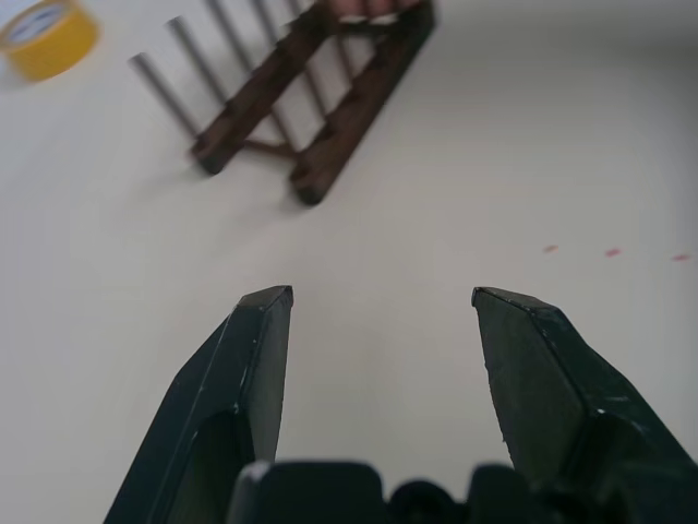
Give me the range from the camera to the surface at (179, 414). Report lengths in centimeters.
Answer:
6.1
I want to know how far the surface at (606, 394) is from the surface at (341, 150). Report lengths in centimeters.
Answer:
23.4
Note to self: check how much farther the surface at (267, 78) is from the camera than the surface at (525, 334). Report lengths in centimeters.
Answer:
24.5
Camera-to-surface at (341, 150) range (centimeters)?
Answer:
27.4
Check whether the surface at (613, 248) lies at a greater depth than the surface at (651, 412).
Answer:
yes
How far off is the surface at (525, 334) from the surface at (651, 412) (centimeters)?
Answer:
2.2
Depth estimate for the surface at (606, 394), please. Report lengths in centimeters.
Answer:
6.3
